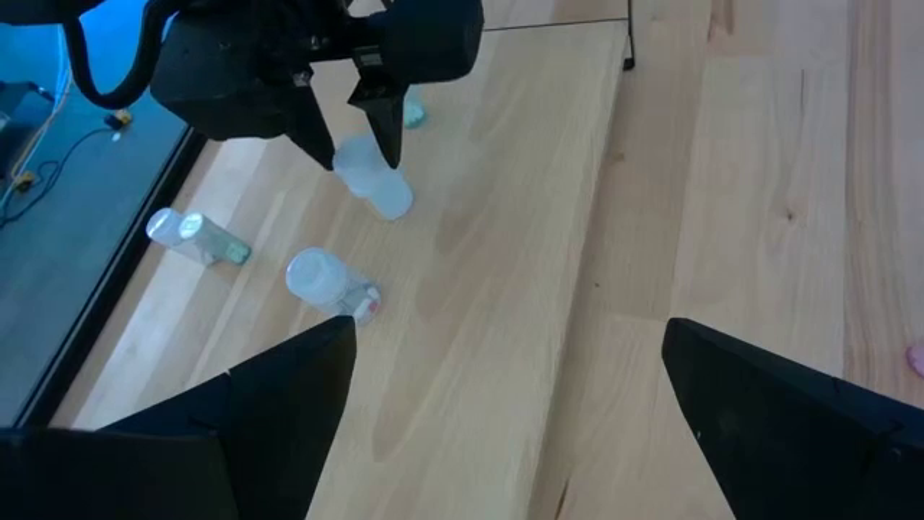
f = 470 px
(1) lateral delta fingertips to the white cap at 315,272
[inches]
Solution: The left-right offset of the white cap at 315,272 with respect to the end effector is 4.0 in to the left.
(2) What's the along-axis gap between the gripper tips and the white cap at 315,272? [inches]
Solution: Moving straight along its axis, the tool tip reaches the level of the white cap at 315,272 after 6.4 in.
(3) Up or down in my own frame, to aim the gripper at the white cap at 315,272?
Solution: In the gripper's frame, the vertical direction toward the white cap at 315,272 is down.
